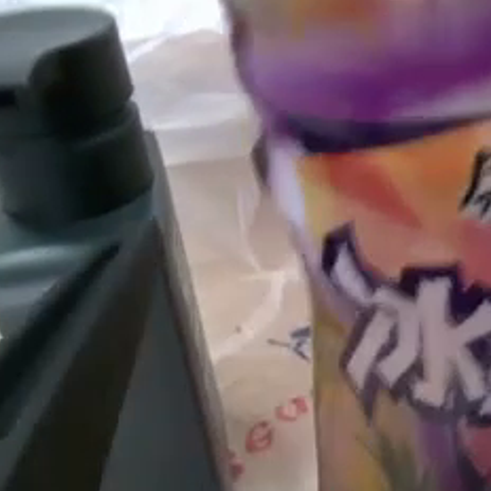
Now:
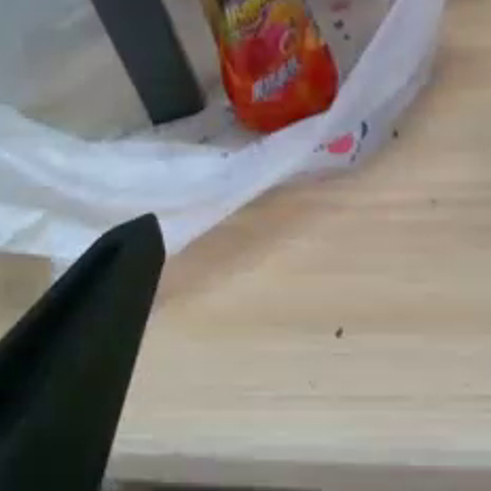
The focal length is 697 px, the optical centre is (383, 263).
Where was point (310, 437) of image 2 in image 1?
out of view
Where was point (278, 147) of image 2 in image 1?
out of view
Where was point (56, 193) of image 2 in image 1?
out of view
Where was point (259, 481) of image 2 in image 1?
out of view
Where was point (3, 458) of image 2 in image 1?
on the gripper
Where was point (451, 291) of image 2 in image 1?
out of view
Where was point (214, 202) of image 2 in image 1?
out of view
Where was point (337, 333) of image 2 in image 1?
out of view
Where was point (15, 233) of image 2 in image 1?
out of view
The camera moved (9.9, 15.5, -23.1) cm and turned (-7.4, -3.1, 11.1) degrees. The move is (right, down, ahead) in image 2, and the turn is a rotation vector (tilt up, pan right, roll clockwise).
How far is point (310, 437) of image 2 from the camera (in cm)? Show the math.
Same point in image 1: out of view, so can't triangulate
Estimated depth ≈ 24.2 cm
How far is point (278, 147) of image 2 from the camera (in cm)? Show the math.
Same point in image 1: out of view, so can't triangulate
Estimated depth ≈ 32.4 cm
